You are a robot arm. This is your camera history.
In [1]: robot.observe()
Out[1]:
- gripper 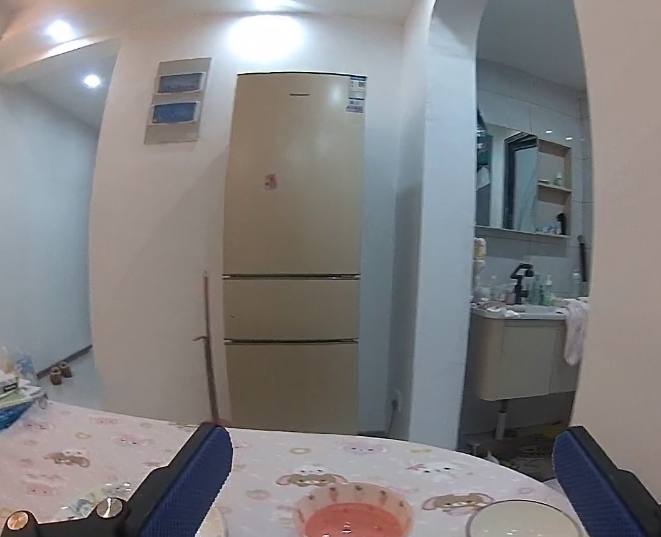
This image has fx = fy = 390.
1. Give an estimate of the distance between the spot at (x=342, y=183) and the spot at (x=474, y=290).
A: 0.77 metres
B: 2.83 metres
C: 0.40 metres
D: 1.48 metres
A
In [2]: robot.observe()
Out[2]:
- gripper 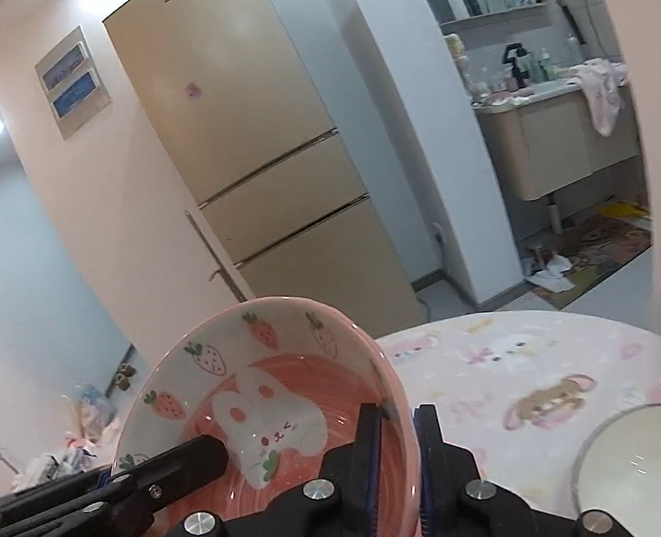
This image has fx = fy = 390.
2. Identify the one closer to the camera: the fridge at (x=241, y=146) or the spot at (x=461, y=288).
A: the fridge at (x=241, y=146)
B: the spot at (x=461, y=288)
A
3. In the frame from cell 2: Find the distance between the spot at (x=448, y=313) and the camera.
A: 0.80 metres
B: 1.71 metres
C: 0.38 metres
B
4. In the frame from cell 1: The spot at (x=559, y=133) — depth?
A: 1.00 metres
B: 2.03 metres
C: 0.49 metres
B
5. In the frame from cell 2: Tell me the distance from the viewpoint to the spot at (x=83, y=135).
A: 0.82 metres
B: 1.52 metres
B
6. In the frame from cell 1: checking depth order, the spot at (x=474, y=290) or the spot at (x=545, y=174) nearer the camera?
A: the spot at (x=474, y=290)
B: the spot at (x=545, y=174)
A
